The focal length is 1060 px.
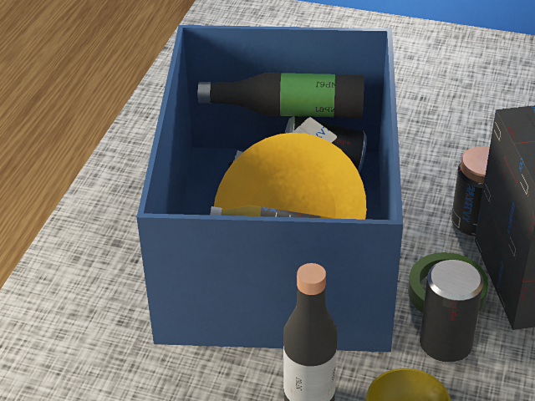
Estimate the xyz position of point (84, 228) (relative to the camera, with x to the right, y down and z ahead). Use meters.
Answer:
(-0.261, 0.040, 1.504)

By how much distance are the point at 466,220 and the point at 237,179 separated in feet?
1.074

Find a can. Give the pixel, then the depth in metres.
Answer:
(450,310), 1.244 metres

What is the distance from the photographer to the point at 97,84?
3.103 meters

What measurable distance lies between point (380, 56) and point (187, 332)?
48.6 cm

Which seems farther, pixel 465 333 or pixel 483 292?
pixel 483 292

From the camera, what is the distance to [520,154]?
1.251 meters

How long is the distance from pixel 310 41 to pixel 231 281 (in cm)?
41.0

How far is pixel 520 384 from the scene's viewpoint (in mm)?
1285

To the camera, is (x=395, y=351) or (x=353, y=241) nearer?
(x=353, y=241)

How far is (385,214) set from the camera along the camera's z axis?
1.396 meters

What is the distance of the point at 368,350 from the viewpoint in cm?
132.7

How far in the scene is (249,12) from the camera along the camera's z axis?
1923mm

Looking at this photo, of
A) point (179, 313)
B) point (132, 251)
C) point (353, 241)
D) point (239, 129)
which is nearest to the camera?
point (353, 241)

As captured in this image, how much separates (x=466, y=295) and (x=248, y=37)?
0.500 meters

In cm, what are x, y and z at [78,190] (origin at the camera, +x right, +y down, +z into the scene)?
(-27.9, -1.5, 156.6)

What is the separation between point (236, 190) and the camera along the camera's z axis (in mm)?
1380

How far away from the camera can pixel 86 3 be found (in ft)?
11.286
